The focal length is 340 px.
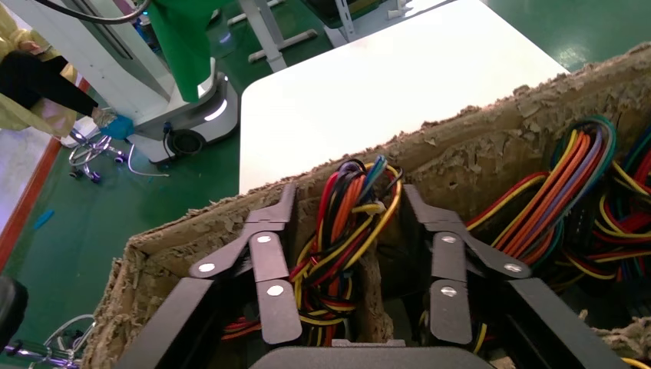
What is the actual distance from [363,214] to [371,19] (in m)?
1.413

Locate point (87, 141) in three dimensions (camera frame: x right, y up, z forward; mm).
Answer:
(-1636, 321, 2258)

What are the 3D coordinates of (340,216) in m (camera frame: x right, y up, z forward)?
(0.006, -0.013, 0.156)

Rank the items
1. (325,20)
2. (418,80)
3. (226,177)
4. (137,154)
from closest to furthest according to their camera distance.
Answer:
(418,80) → (325,20) → (226,177) → (137,154)

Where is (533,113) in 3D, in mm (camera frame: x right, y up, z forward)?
(105, 38, 170)

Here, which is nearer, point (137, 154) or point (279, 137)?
point (279, 137)

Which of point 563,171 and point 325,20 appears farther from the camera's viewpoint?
point 325,20

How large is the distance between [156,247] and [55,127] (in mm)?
2117

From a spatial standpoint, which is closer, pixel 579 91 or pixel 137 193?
pixel 579 91

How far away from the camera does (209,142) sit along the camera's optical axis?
1850mm

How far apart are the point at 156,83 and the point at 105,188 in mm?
831

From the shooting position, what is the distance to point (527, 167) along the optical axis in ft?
0.608

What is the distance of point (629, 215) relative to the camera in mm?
174

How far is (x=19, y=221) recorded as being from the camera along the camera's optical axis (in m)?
2.115

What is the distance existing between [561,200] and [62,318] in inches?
78.54

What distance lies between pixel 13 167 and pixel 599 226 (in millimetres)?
3022

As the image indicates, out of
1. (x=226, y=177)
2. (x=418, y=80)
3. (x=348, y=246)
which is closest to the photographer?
(x=348, y=246)

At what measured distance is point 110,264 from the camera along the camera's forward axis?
1636mm

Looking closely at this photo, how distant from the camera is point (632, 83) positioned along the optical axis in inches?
6.42

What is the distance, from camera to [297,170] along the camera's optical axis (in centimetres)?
58.4

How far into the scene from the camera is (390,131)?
1.854 feet

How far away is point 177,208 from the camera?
1.708m

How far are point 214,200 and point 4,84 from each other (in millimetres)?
1103
